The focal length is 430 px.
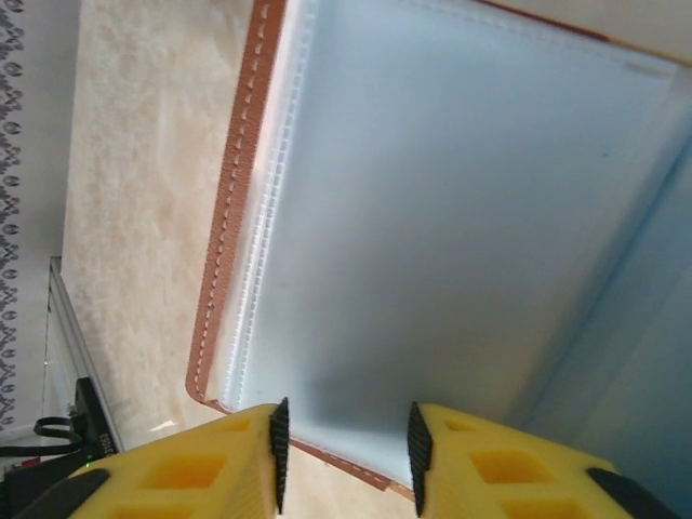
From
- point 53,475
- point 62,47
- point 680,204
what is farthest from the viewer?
point 62,47

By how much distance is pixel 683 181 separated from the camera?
70 mm

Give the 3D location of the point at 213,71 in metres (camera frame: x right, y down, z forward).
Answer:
(-0.061, -0.088, 0.193)

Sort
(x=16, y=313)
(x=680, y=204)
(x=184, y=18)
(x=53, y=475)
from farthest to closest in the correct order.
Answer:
(x=16, y=313) > (x=53, y=475) > (x=184, y=18) > (x=680, y=204)

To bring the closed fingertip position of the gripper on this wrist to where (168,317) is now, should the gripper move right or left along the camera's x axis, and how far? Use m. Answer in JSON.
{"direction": "left", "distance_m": 0.102}

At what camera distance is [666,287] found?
0.236 feet

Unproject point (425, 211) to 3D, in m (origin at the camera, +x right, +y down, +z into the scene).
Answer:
(0.016, -0.011, 0.085)

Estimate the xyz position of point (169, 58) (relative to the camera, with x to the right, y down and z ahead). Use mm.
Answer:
(-98, -113, 233)

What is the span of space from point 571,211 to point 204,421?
0.19m

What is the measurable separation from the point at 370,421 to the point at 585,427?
46 millimetres

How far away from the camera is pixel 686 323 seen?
0.230 feet

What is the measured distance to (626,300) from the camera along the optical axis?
0.08m

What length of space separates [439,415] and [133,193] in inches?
10.54

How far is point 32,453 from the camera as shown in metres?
0.32

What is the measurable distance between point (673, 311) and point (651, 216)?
17 millimetres

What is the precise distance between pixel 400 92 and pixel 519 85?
2.1cm

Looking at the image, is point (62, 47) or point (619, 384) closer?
point (619, 384)

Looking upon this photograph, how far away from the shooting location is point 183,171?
0.723 feet

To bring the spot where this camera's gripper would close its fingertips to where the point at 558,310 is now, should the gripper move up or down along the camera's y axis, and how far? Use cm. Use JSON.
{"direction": "up", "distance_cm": 2.6}

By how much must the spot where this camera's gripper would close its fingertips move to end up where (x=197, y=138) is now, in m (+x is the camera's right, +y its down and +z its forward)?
(-0.073, -0.097, 0.114)

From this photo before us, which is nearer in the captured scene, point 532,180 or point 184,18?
point 532,180

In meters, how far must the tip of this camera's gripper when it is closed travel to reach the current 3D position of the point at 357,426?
0.01

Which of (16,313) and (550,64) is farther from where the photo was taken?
(16,313)

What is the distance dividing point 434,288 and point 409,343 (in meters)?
0.01

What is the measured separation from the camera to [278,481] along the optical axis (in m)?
0.09

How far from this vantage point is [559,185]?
7.7cm

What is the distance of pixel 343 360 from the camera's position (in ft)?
0.33
